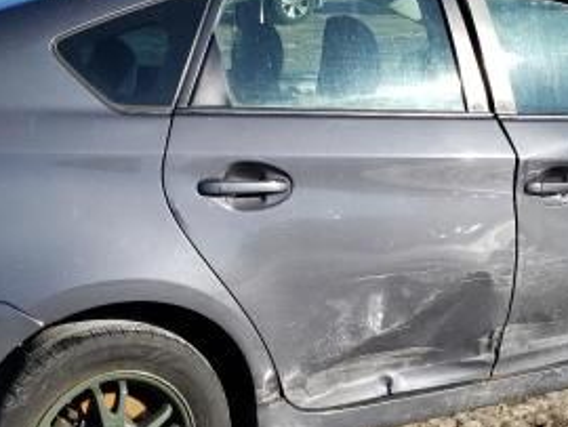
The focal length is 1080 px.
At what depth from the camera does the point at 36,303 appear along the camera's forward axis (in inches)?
106

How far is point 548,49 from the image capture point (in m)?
3.57

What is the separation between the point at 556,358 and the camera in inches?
140

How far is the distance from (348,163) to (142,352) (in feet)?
2.62

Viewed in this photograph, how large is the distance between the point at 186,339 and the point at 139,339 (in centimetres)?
20

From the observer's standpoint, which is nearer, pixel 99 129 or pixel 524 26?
pixel 99 129

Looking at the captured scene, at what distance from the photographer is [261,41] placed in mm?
3161

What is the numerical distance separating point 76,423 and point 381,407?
0.94 m

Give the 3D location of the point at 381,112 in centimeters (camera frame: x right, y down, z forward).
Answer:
(29, -30, 323)

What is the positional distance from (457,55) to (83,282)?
1406 mm

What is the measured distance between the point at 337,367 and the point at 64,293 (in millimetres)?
891

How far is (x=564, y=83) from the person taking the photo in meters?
3.58

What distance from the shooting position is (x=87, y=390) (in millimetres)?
2851

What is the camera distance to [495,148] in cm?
332

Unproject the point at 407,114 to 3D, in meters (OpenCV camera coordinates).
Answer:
(0.37, -0.30, 3.26)

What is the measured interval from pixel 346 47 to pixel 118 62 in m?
0.72

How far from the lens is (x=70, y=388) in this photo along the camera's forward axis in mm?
2789

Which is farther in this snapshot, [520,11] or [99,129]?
[520,11]

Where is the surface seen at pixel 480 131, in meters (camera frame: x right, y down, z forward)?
(0.61, -0.25, 3.33)

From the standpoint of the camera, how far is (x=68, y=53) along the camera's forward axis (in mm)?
2915

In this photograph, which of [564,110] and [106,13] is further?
[564,110]
